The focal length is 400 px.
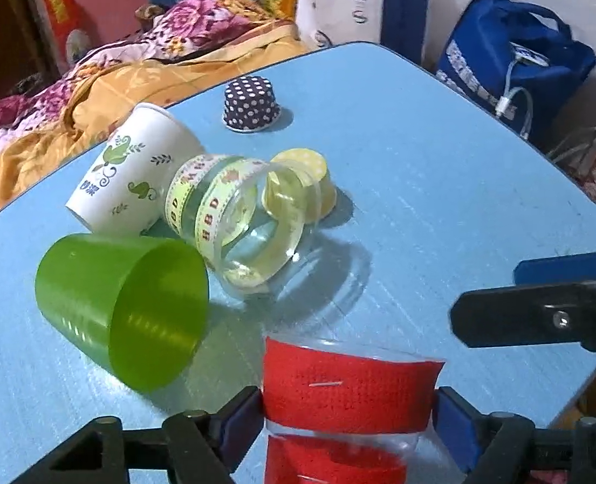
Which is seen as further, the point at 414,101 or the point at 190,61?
the point at 190,61

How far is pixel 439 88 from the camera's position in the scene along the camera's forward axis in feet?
1.164

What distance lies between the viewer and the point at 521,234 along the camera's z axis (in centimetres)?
24.5

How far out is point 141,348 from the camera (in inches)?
6.72

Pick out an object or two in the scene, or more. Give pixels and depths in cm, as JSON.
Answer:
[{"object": "dotted cup", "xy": [251, 103], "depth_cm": 30.8}, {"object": "blue table", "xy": [455, 179], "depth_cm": 27.7}]

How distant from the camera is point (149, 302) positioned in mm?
171

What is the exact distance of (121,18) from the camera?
2120mm

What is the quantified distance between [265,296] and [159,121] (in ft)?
0.416

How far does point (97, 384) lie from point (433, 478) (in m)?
0.190

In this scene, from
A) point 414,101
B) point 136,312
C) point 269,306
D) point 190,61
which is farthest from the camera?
point 190,61

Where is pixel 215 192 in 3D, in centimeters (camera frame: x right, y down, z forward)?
(-4.0, -2.5, 19.0)

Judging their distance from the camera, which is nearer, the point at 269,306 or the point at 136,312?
the point at 136,312

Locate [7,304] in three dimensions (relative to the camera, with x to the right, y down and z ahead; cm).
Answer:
(-21.9, 3.5, 23.9)

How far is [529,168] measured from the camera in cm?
28.5

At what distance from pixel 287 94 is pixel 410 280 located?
21.3 cm

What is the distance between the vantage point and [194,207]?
196 millimetres

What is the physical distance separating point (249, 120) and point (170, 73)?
0.544m

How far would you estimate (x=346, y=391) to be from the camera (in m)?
0.118
